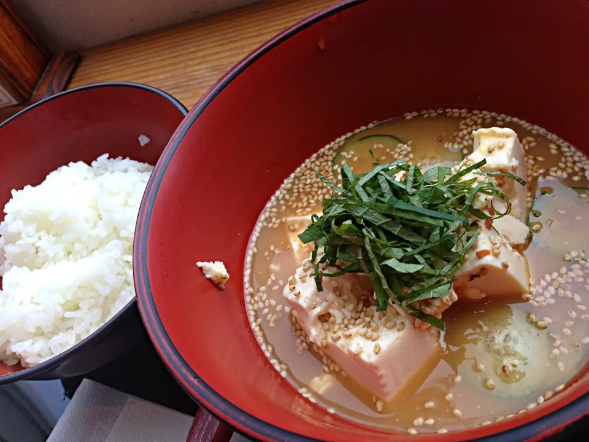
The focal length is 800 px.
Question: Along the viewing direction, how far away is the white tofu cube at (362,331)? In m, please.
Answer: 0.223

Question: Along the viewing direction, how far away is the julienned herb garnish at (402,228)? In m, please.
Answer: 0.222

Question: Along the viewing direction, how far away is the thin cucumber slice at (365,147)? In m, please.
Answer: 0.277

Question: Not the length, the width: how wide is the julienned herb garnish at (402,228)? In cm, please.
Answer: 5.2

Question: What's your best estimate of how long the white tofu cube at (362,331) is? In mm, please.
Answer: 46

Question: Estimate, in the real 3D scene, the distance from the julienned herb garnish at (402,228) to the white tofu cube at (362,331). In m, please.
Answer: 0.031

